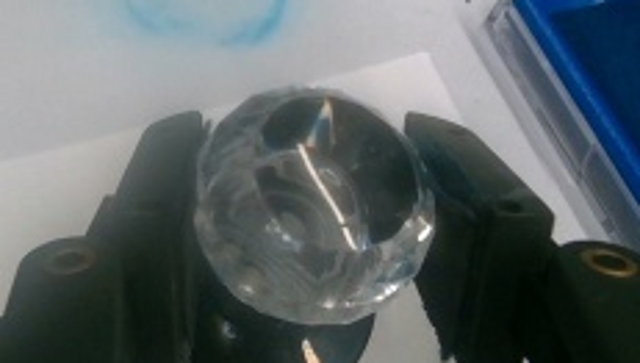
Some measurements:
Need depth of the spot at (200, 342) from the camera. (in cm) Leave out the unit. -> 10.2
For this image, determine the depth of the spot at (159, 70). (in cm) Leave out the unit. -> 15.9
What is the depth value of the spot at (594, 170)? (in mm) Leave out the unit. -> 169
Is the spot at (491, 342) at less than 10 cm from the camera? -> Yep
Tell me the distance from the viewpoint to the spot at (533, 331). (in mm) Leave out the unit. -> 81
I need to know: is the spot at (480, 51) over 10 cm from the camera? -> Yep
